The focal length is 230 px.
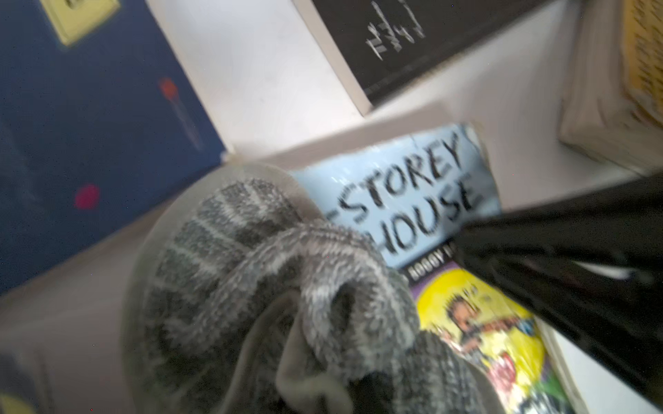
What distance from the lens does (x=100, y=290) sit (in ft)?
0.34

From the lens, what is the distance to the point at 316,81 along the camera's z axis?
0.13 metres

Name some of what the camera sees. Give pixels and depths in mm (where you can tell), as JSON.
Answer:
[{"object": "bunched grey cloth", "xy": [269, 279]}, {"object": "black title lettering", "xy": [415, 168], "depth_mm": 111}]

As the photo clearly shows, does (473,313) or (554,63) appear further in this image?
(554,63)

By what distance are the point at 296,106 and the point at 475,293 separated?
0.12 m

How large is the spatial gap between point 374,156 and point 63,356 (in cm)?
15.5

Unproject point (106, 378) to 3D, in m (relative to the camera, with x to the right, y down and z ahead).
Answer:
(-0.095, 0.070, 0.098)

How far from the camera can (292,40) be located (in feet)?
0.43

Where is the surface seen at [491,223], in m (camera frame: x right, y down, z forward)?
(0.068, 0.008, 0.098)

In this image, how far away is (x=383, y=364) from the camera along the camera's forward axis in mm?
61

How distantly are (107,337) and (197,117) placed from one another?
0.319ft

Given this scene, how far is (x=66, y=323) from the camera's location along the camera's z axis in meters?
0.10

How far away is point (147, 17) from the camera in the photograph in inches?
3.77

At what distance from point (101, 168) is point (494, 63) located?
0.716 feet

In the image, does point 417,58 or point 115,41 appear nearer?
point 115,41

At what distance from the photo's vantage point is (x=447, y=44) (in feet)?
0.42

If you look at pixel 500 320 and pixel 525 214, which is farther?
pixel 500 320

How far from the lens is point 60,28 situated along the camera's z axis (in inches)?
3.82
